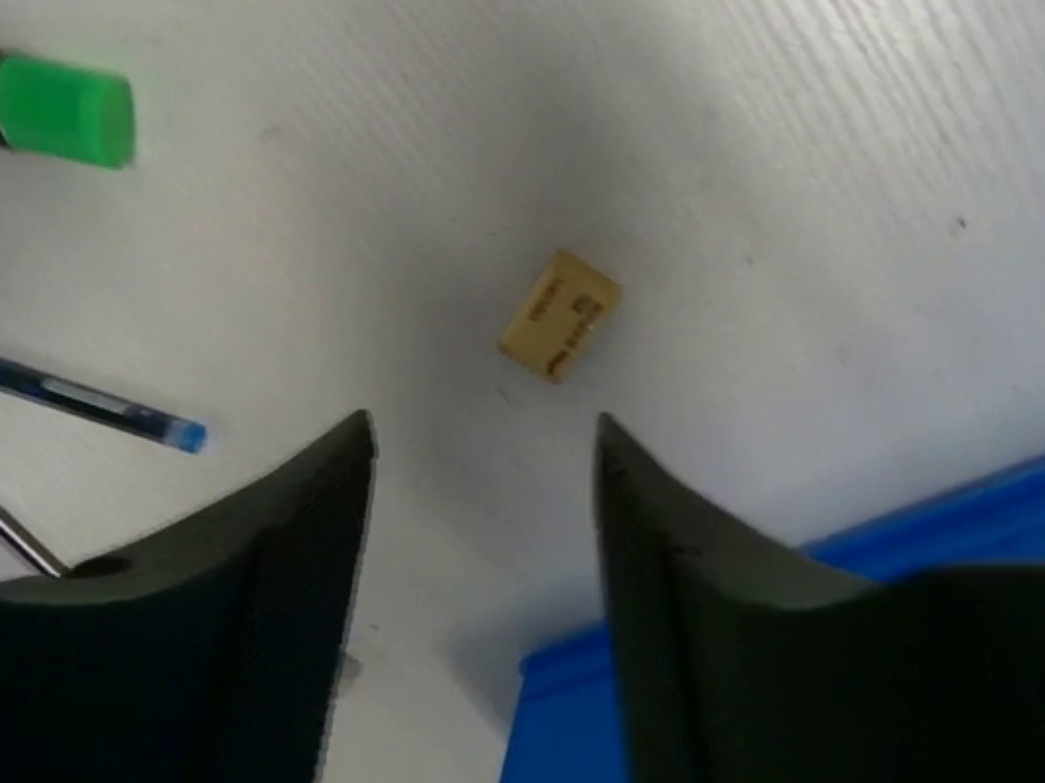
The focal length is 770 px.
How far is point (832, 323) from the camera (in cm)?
21.3
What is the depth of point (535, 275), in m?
0.22
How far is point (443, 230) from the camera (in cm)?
22.1
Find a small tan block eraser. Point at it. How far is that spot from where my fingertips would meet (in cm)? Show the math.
Where the fingertips would meet: at (482, 427), depth ≈ 14.9 cm
Small tan block eraser: at (574, 296), depth ≈ 21.0 cm
Forward = object depth - fingertip depth = 21.0 - 14.9 = 6.1 cm
Right of the fingertips ≈ 2.2 cm
Down from the fingertips ≈ -2.9 cm
Total distance = sqrt(forward^2 + right^2 + down^2) = sqrt(6.1^2 + 2.2^2 + (-2.9)^2) = 7.1 cm
